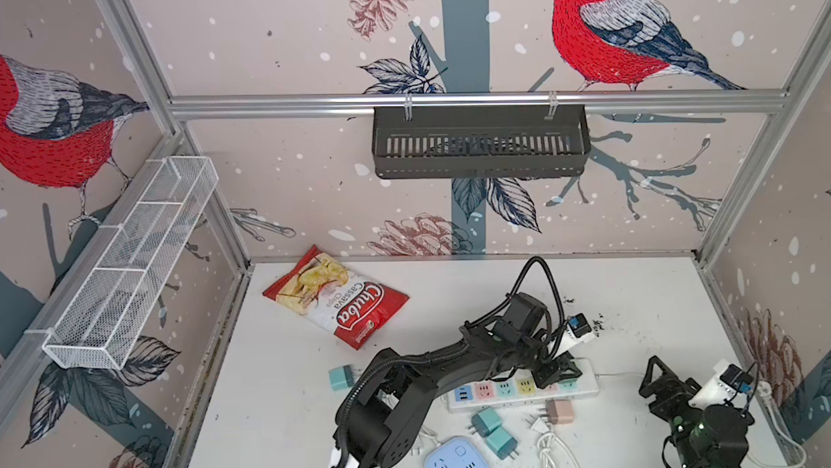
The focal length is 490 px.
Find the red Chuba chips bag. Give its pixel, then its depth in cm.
(355, 307), 108.4 cm
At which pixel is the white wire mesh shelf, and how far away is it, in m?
(91, 335), 0.704 m
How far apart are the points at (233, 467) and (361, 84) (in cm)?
76.3
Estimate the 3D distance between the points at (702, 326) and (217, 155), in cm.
114.0
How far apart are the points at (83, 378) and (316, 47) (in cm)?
68.2
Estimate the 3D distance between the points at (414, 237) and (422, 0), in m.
0.54
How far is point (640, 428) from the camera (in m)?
0.94
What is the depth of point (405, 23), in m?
0.87
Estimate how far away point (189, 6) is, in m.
0.82
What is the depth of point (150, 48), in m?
0.87
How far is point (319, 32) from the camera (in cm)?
87.4
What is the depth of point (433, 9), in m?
0.85
